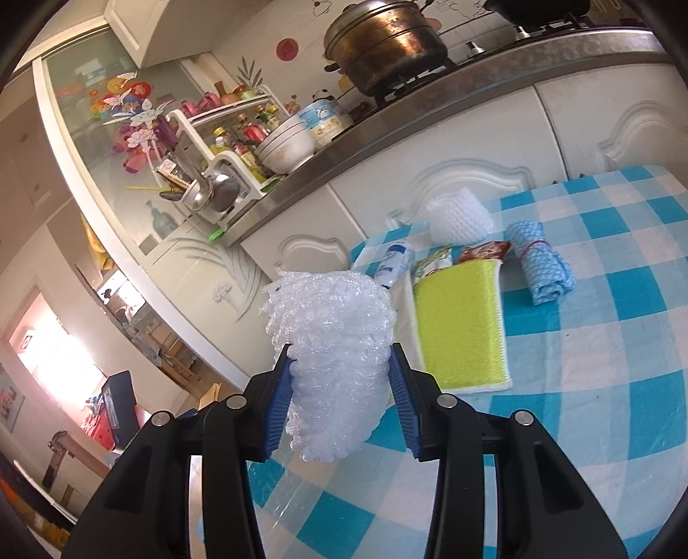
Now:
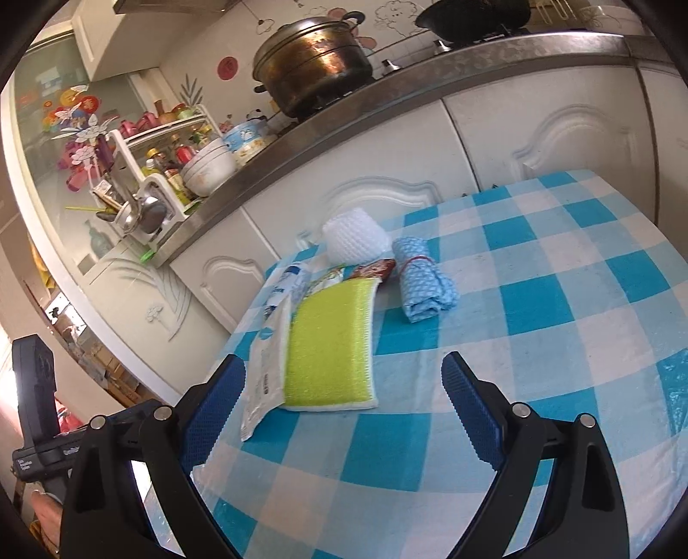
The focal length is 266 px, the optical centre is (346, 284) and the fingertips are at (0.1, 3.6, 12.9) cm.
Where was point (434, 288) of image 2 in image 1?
[559, 272]
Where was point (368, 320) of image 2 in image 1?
[497, 301]
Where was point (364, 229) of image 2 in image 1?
[473, 210]
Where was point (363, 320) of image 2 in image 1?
[493, 302]
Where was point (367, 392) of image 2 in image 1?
[502, 374]
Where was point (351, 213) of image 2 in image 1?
[459, 193]
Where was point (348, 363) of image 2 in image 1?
[485, 345]
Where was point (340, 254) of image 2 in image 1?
[448, 234]
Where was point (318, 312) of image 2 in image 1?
[442, 293]
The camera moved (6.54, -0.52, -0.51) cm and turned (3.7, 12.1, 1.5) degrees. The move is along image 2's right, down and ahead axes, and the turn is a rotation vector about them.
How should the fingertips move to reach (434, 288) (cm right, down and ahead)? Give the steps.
In image 1: (559, 272)
Lens distortion: too large to triangulate
Depth ≈ 20.3 cm
Right of the camera ≈ 7.0 cm
Down from the camera ≈ 0.3 cm
From the fingertips = (right, down, depth) - fingertips = (7.0, 0.3, 20.3) - (0.1, 3.6, 12.9) = (6.9, -3.3, 7.4) cm
Is that point where the fingertips would close? no
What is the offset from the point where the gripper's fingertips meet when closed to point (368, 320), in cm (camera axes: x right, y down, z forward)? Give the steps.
In image 1: (497, 301)
Lens distortion: too large to triangulate
Depth ≈ 21.8 cm
Right of the camera = (x - centre x) * depth / focal length = (368 - 346) * 21.8 / 266 = 1.8 cm
Down from the camera = (y - centre y) * depth / focal length = (320 - 284) * 21.8 / 266 = 3.0 cm
From the fingertips = (right, down, depth) - fingertips = (1.8, 3.0, 21.8) - (0.1, 3.6, 12.9) = (1.7, -0.6, 8.9) cm
Is that point where the fingertips would close? no
